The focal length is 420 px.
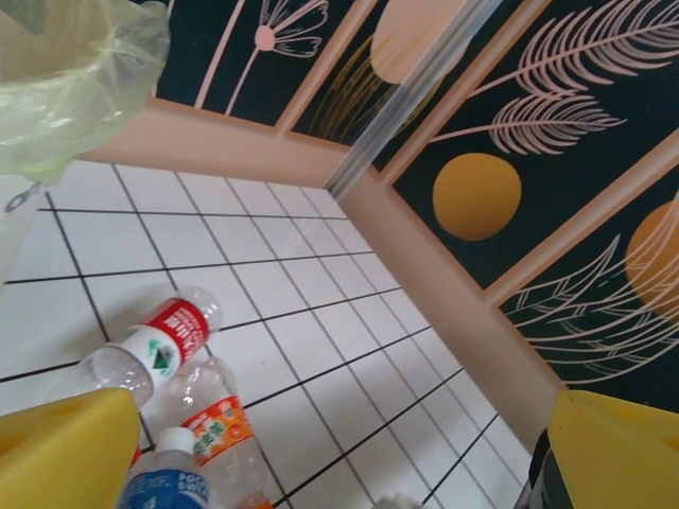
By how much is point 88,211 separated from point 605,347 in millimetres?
835

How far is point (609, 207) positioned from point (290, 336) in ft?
1.905

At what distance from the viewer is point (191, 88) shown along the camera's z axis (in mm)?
597

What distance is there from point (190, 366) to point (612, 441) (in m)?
0.433

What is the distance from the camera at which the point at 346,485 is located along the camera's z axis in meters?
0.472

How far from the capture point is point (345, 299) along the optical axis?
728mm

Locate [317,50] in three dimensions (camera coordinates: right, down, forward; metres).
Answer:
(-0.032, -0.336, 0.679)

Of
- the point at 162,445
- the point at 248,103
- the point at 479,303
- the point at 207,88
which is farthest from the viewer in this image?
the point at 479,303

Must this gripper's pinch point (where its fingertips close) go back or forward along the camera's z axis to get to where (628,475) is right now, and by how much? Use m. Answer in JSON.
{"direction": "back", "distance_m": 0.022}

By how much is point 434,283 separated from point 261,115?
19.39 inches

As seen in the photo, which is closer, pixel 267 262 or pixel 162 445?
pixel 162 445

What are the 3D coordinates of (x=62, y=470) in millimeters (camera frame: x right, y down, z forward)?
(-46, 35, 69)

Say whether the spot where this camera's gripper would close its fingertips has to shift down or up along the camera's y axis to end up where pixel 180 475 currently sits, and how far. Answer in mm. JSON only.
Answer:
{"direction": "down", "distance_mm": 131}

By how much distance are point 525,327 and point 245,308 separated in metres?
0.546

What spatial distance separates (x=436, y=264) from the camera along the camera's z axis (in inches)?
35.60

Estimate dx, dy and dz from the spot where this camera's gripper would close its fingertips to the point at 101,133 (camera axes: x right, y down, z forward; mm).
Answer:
(-109, -91, 96)

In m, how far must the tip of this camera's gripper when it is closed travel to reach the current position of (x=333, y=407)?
0.475

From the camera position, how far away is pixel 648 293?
2.255 ft

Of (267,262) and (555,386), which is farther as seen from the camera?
(555,386)

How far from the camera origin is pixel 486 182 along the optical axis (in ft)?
2.735

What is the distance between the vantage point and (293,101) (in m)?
0.739

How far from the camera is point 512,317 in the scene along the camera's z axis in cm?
81.8

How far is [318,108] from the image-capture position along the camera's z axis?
2.599 feet

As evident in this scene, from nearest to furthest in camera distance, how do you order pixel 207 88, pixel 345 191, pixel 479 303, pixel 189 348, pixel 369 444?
pixel 189 348 → pixel 369 444 → pixel 207 88 → pixel 479 303 → pixel 345 191

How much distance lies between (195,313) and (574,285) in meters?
0.659

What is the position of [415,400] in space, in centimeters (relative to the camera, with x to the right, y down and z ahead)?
(12.2, 22.4, 65.4)
